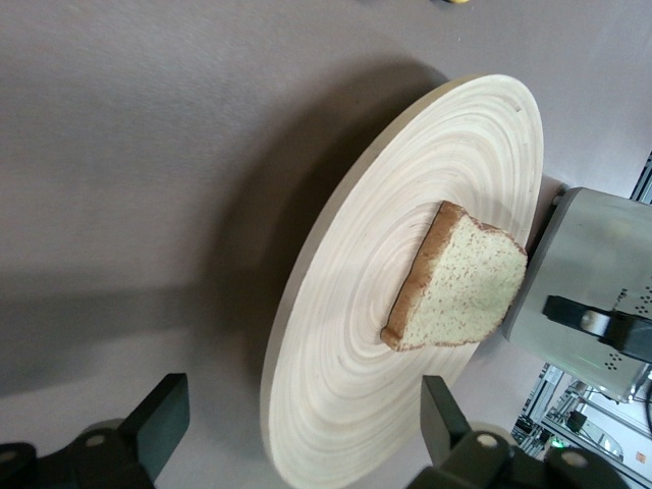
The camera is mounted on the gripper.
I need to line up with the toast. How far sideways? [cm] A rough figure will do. 11 cm right
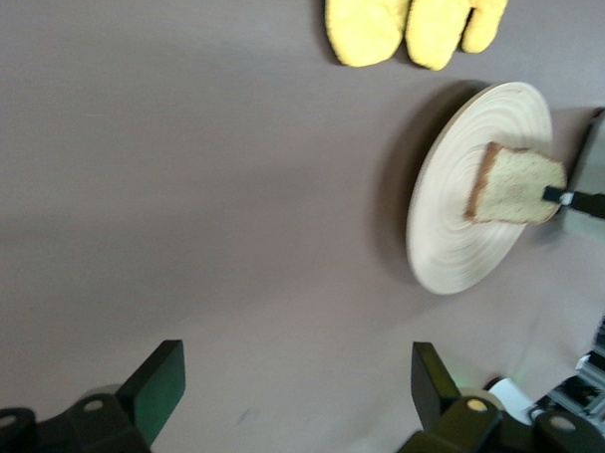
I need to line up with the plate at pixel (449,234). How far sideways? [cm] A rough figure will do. 19 cm right
